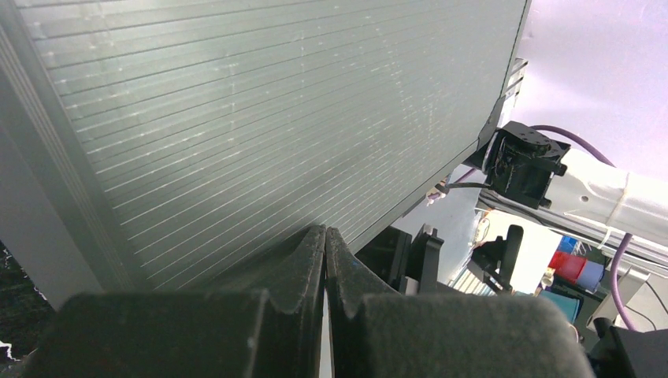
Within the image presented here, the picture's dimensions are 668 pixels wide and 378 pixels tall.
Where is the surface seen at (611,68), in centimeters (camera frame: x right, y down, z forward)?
(47.0, -20.6, 55.7)

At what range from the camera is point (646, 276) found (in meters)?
0.657

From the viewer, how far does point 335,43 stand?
128 mm

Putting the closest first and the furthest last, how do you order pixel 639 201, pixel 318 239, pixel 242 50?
1. pixel 242 50
2. pixel 318 239
3. pixel 639 201

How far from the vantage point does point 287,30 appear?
109 millimetres

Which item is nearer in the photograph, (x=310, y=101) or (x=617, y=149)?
(x=310, y=101)

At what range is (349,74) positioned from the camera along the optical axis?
0.141m

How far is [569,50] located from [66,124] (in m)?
0.735

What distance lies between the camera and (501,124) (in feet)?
2.225

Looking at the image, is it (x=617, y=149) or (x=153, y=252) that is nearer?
(x=153, y=252)

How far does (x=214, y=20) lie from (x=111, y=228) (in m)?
0.062

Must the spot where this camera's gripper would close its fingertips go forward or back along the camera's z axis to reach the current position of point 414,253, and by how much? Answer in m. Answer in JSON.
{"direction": "forward", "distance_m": 0.081}

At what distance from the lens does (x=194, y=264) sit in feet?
0.374

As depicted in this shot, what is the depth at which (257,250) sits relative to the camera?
0.135m

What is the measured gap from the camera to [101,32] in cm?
7.3

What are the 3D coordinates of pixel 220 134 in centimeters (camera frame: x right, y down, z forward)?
(-3.3, -1.8, 10.5)

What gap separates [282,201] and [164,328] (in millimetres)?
105

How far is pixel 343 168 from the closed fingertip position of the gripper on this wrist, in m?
0.032

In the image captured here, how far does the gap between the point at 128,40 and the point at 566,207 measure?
0.452m

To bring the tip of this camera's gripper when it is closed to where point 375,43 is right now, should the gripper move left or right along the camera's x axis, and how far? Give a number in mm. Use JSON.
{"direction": "right", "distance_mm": 23}

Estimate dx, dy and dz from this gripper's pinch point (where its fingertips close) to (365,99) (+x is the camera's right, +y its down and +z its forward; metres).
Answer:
(0.020, -0.060, 0.005)

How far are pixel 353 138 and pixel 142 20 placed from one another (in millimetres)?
98

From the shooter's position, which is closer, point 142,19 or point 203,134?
point 142,19

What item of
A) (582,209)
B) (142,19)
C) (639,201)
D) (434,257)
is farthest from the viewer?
(582,209)

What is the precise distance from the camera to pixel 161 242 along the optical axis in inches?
4.04

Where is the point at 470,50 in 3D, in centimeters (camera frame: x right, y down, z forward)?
(9.3, -9.2, 22.0)

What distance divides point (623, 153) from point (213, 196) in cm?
75.3
